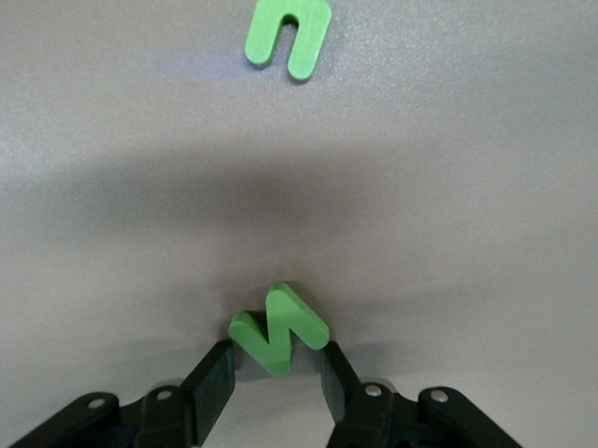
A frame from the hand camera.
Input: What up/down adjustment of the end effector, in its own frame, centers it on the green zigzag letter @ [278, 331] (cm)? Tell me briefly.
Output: The green zigzag letter @ [278, 331] is 2.0 centimetres up.
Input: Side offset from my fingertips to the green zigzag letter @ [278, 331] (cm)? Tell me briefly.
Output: From here, 0.2 centimetres to the right.
